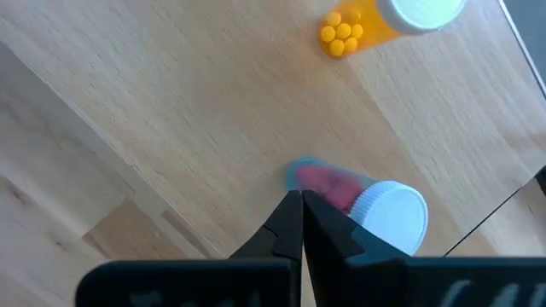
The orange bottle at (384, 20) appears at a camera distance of 8 cm.
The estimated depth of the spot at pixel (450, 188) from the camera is 16 cm.
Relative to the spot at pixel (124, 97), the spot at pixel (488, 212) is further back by 5 cm.
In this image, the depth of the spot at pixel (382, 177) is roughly 15 cm.
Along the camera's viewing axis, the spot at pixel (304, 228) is 9 cm out.
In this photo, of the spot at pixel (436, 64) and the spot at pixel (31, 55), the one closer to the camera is the spot at pixel (31, 55).
